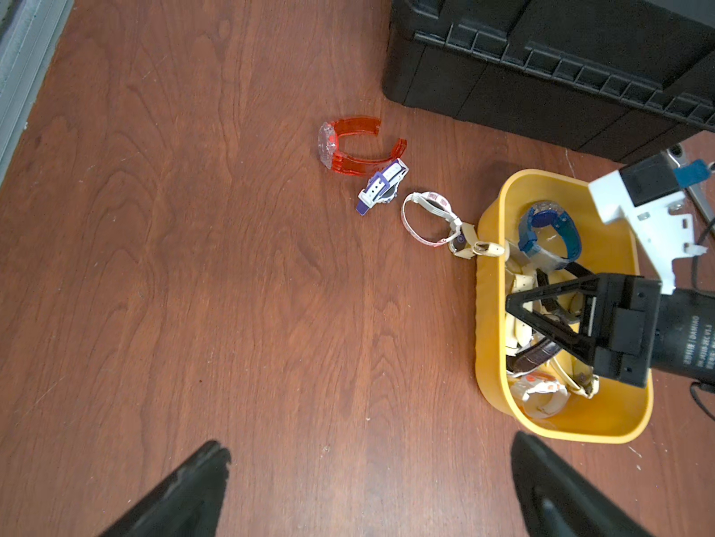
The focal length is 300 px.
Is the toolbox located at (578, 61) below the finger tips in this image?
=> Nope.
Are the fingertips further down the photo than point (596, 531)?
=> Nope.
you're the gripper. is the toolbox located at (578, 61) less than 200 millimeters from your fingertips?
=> Nope.
